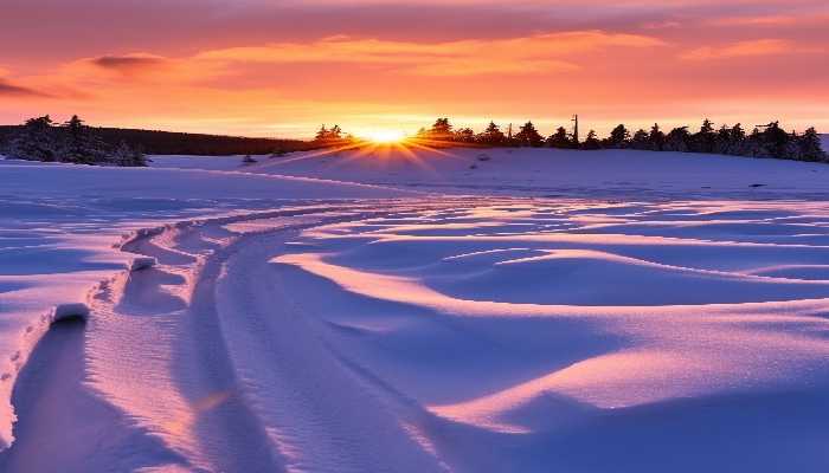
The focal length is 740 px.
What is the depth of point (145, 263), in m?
6.434
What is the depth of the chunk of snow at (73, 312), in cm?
430.5
